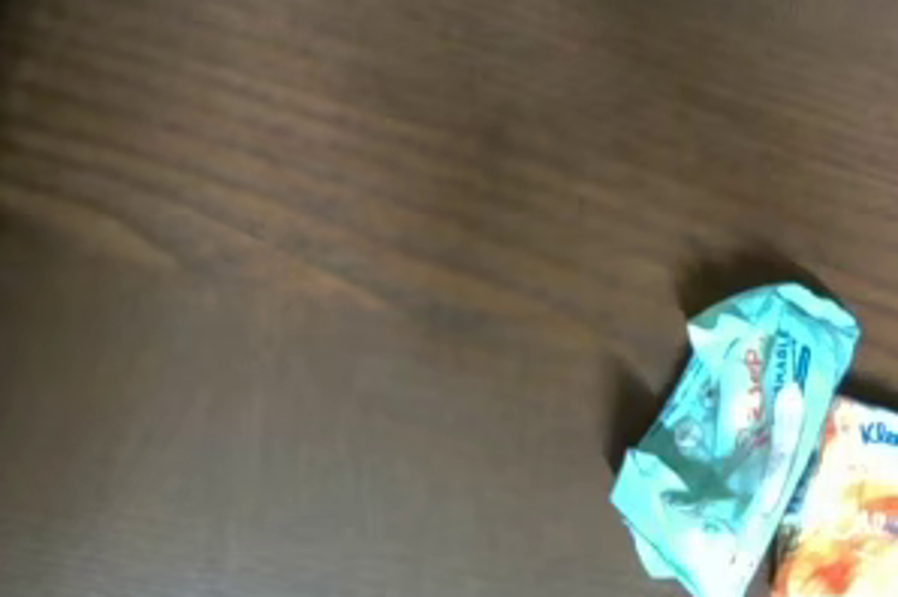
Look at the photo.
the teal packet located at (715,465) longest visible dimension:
0.109 metres
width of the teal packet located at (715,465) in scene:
0.050 metres
